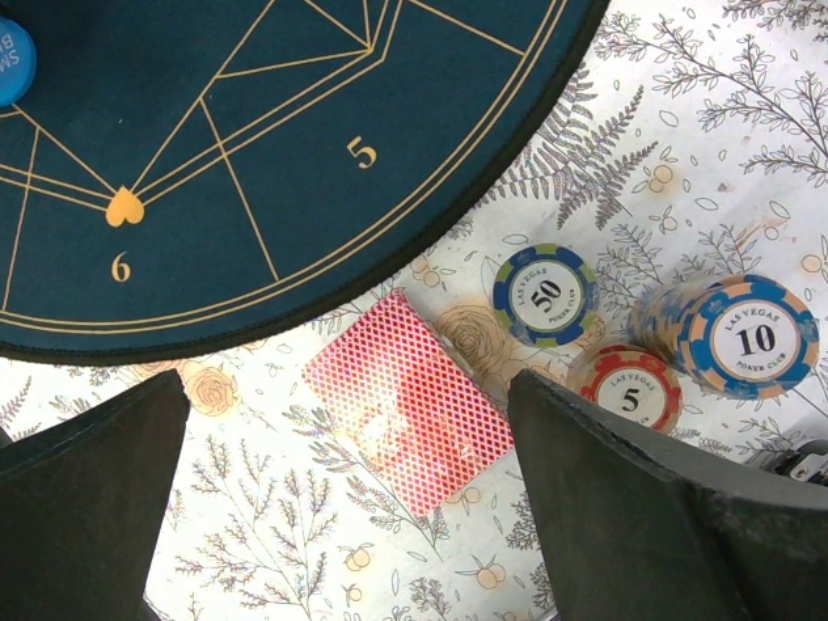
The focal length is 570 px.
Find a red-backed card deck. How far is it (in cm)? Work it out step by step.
Pixel: (426, 427)
Edge pixels: (347, 331), (468, 480)
Apparent size = √((468 − 347)² + (480 − 331)²) = 192 px
Actual size ≈ 9.2 cm
Distance = focal length × actual size ÷ apparent size = 570 × 9.2 ÷ 192 = 27.3 cm
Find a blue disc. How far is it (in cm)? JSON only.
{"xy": [13, 60], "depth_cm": 31.6}
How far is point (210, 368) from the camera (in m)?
0.31
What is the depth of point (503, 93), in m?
0.28
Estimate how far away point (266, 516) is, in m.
0.31
